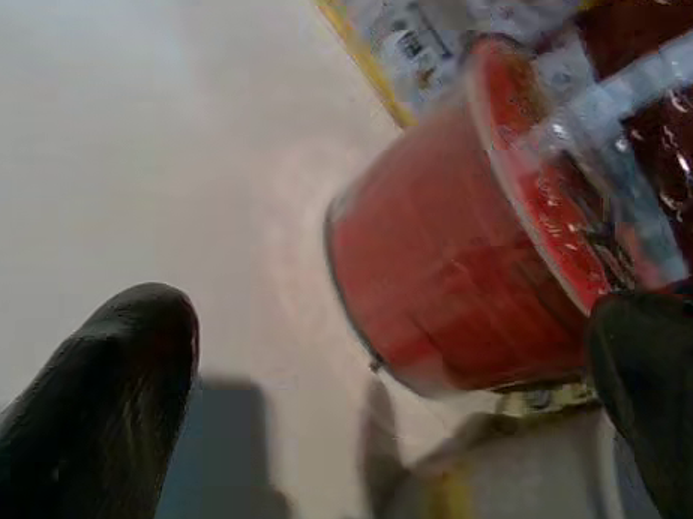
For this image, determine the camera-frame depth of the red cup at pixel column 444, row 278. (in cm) About 18.2 centimeters from the camera.
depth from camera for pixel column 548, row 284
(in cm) 15.9 centimeters from the camera.
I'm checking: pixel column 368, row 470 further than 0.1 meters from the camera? yes
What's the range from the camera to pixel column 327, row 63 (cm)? About 28.1 centimeters.
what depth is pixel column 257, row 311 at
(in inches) About 7.2 inches from the camera.
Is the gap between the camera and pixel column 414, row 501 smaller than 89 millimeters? no
